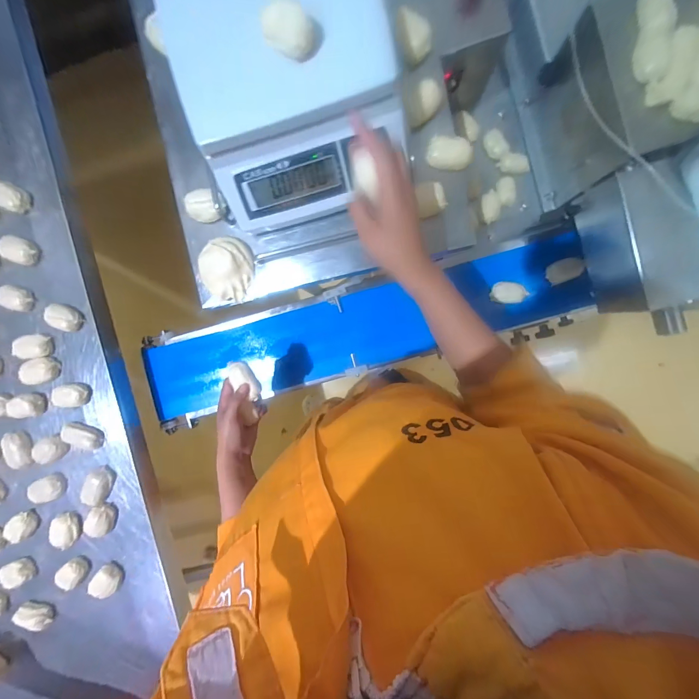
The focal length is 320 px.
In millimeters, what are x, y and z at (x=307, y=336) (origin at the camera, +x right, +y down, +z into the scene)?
(-87, -27, 668)

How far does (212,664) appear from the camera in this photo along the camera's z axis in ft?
0.512

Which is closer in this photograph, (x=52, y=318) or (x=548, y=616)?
(x=548, y=616)

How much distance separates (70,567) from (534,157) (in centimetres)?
123.7

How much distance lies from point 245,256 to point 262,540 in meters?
0.379

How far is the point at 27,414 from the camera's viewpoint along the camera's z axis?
0.596 metres

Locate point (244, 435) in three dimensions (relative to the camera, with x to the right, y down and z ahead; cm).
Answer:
(-16.7, 13.8, 51.6)

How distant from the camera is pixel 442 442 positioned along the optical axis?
23.2cm

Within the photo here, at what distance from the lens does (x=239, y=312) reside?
68.0cm

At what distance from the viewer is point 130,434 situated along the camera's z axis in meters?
0.616

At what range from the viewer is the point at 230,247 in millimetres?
471

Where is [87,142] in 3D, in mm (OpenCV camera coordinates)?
(-1035, -817, 1273)

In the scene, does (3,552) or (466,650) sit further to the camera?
(3,552)

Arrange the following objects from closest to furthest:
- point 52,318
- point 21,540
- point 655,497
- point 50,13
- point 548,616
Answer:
1. point 548,616
2. point 655,497
3. point 52,318
4. point 21,540
5. point 50,13

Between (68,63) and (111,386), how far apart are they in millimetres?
1344

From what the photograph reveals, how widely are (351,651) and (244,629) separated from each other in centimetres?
5.6

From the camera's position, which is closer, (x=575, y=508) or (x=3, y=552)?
(x=575, y=508)

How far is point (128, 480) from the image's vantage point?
2.010 ft

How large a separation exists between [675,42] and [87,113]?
1.738 metres

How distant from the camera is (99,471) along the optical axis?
1.990 ft

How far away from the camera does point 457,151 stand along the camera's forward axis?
0.443m

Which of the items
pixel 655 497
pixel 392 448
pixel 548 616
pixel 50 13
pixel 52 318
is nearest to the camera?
pixel 548 616

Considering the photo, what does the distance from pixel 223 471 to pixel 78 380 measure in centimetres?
34.1
